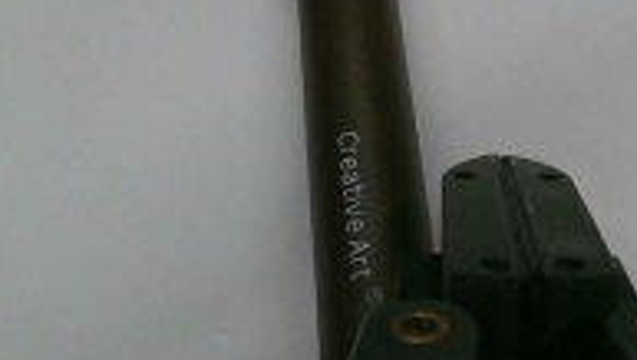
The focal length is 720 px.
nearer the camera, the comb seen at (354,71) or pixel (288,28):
the comb seen at (354,71)
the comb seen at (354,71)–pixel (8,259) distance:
6.9 centimetres
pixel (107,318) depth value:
12.5 centimetres
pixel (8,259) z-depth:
13.3 centimetres
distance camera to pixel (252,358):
11.8 centimetres
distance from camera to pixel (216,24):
15.0 centimetres
